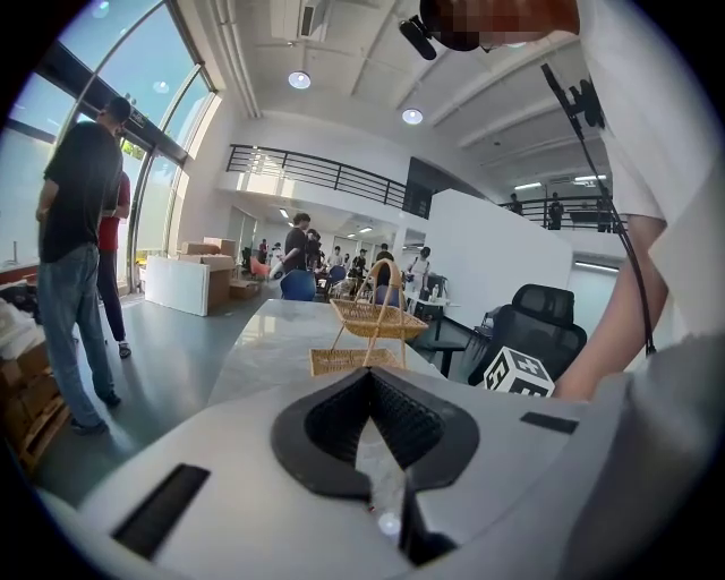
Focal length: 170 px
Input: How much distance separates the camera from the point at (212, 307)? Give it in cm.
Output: roughly 209.3 cm
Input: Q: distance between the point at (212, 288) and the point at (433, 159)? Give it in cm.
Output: roughly 689.9 cm
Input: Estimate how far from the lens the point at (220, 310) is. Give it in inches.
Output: roughly 83.4 in
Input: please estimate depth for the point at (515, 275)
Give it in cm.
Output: roughly 262.6 cm
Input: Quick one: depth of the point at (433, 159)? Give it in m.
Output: roughly 4.796 m
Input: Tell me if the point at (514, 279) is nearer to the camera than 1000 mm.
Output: no
